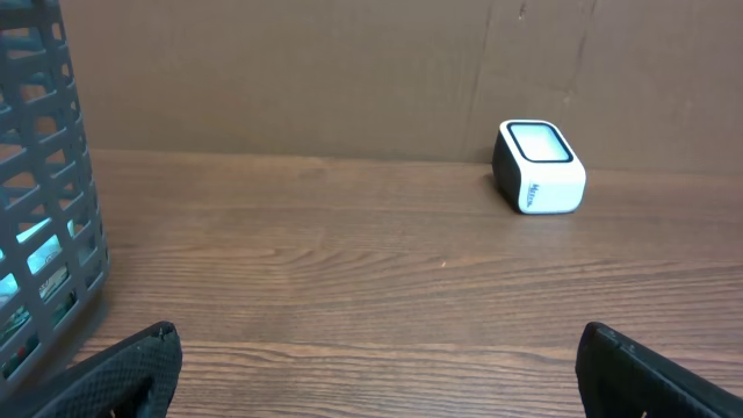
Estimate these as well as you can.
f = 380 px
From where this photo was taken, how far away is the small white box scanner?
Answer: around 47.2 centimetres
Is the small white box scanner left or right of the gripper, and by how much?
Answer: 20.7 centimetres right
